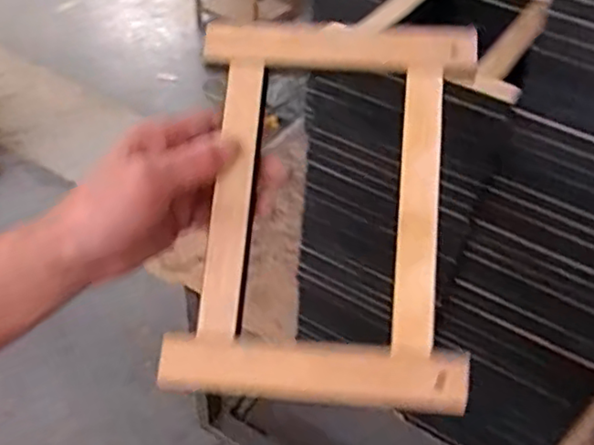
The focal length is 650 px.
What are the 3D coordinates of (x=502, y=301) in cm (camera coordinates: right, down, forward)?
(21.7, 8.4, 68.1)

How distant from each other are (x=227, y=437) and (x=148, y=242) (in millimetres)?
1280

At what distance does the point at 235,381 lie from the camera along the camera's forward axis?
385 mm

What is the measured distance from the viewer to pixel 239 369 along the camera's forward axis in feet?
1.266

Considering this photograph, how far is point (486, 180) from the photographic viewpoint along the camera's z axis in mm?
579

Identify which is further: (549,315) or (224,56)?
(549,315)

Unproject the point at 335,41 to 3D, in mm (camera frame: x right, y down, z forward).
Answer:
(26, -123, 441)

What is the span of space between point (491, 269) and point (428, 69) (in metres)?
0.305

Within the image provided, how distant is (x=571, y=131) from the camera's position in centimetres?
51.9

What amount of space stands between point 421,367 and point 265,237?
80.7 centimetres

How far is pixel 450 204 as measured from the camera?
61.5cm

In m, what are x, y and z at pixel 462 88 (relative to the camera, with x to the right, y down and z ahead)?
(0.136, -0.110, 0.533)

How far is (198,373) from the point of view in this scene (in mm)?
387

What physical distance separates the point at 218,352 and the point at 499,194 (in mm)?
321

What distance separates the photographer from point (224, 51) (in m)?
0.447

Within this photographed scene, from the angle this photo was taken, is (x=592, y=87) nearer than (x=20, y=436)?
Yes

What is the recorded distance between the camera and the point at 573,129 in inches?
20.35

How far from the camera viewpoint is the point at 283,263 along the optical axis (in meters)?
1.149

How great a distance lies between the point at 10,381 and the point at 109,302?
0.329m

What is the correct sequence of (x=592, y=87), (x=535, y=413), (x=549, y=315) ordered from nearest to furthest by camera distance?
(x=592, y=87) → (x=549, y=315) → (x=535, y=413)

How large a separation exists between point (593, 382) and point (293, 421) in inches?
38.83

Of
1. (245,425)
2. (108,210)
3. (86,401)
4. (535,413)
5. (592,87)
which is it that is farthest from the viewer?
(86,401)

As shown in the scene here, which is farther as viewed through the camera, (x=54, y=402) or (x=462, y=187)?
(x=54, y=402)
